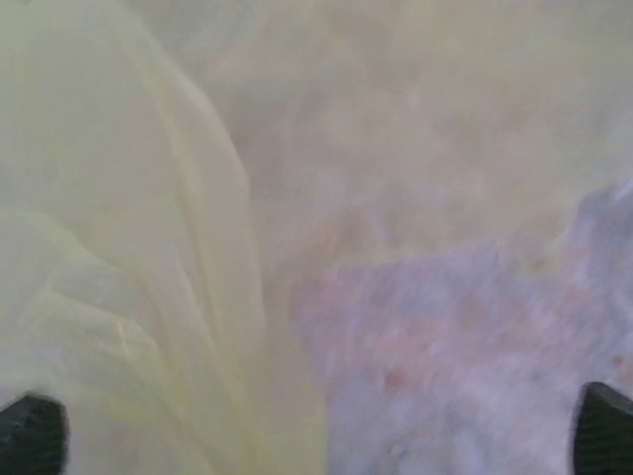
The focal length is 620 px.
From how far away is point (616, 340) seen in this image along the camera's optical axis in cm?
24.8

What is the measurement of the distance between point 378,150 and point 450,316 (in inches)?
3.07

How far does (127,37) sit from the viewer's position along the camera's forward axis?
0.27 m

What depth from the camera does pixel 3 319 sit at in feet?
0.66

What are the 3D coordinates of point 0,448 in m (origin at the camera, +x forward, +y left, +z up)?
(0.078, 0.040, -0.027)

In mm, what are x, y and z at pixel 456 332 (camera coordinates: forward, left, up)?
(235, -53, -35)

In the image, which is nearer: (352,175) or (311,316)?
(311,316)

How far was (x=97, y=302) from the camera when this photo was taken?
212 mm

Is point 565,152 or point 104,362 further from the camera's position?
point 565,152

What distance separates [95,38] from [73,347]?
139 mm

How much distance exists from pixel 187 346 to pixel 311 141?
102 millimetres

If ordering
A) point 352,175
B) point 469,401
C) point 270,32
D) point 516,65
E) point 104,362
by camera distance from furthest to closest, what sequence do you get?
1. point 516,65
2. point 270,32
3. point 352,175
4. point 469,401
5. point 104,362

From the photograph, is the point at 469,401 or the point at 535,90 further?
the point at 535,90

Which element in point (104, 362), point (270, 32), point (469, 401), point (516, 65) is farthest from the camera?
point (516, 65)

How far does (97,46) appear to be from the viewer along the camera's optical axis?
10.35 inches

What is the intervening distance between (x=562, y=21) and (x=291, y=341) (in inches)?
9.65

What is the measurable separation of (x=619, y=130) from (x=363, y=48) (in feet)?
0.44

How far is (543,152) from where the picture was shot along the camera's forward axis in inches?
11.33

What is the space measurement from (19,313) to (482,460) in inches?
6.42

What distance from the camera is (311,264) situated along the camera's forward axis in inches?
9.26

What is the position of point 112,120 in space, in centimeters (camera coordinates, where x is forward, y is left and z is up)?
(24.7, 8.2, 4.7)

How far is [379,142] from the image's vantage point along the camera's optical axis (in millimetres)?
270

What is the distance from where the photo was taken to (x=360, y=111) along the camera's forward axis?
0.906 ft
